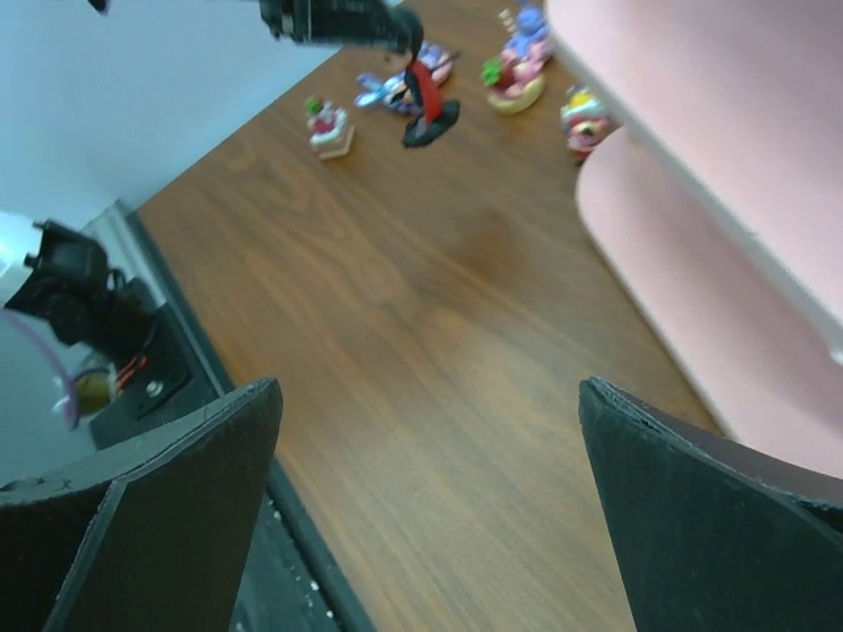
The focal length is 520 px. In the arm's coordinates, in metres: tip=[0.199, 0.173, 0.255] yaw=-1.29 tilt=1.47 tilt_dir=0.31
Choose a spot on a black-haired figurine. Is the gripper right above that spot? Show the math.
Black-haired figurine: at (440, 115)
Going straight down, the gripper lands at: (552, 545)
Error right in the picture ≈ -0.033 m
Error up in the picture ≈ 0.309 m
Picture right, in the arm's axes = (cos(yaw), sin(yaw)) = (cos(-1.29), sin(-1.29)) = (0.277, -0.961)
Picture up, in the arm's axes = (-sin(yaw), cos(yaw)) = (0.961, 0.277)
Move = error right · picture right + error up · picture up = -0.033 · (0.277, -0.961) + 0.309 · (0.961, 0.277) = (0.288, 0.117) m
Target = tip + move = (0.199, 0.173) + (0.288, 0.117) = (0.487, 0.290) m
Length of the move = √(0.288² + 0.117²) = 0.311 m
Lined up (within 0.02 m)? 0.311 ≥ 0.02, so no
